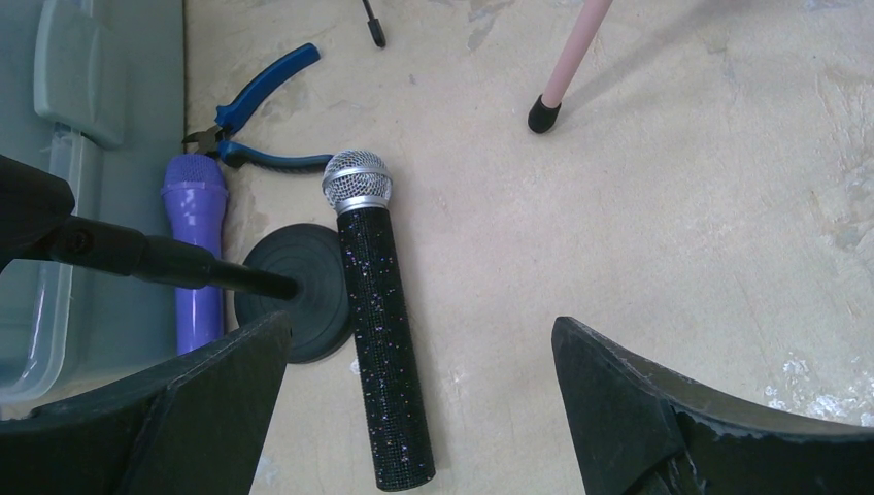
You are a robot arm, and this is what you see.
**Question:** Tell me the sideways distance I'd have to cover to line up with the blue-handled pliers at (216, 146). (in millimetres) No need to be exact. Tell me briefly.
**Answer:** Looks like 189 mm left.

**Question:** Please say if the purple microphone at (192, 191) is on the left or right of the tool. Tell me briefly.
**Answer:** Going by the photo, left.

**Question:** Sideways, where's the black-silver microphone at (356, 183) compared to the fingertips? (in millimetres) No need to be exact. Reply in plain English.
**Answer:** 53 mm left to line up with the black-silver microphone at (356, 183).

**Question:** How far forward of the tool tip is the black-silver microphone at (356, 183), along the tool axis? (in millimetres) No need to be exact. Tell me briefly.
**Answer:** Roughly 162 mm.

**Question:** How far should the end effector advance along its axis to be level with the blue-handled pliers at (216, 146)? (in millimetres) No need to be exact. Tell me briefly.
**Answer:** The blue-handled pliers at (216, 146): 242 mm.

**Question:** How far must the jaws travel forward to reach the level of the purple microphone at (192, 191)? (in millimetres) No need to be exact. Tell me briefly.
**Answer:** Roughly 186 mm ahead of the tips.

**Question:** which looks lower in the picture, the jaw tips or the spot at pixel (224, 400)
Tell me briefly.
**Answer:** In the picture, the spot at pixel (224, 400) appears lower than the jaw tips.

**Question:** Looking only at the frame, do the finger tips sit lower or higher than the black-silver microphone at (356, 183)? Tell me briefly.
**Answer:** The finger tips are lower in the frame.

